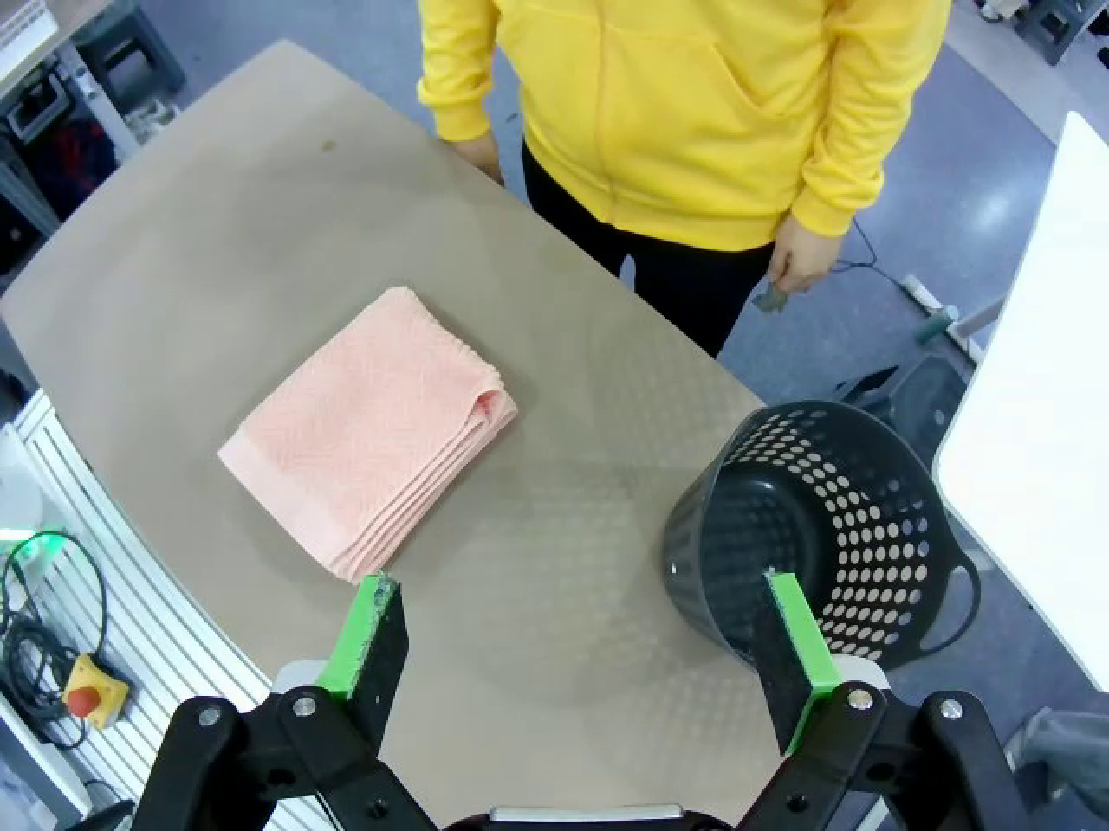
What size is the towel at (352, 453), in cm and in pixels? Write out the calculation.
True size ≈ 25.4 cm
Edge pixels: (282, 524), (464, 343)
Size in the image = √((464 - 282)² + (524 - 343)²) = 257 px
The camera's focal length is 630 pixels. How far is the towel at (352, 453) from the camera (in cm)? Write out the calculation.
Distance = focal length × true size / size in the image = 630 × 25.4 / 257 = 62.3 cm
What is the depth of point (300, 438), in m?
0.588
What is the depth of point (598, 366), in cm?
69.8
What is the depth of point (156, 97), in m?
1.733
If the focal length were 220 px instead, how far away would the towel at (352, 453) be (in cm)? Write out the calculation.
Distance = focal length × true size / size in the image = 220 × 25.4 / 257 = 21.7 cm
